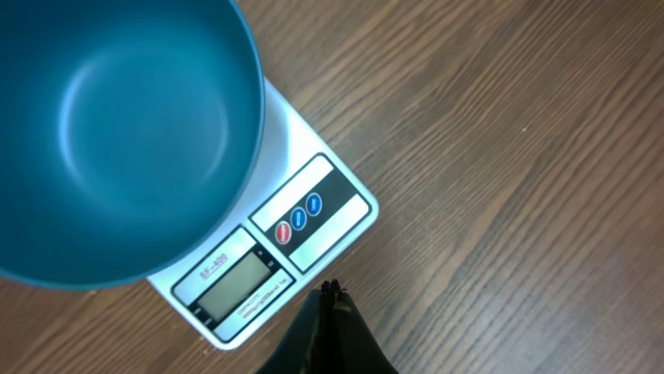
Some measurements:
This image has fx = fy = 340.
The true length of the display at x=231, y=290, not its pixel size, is 2 inches.
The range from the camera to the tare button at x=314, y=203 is 9 inches.
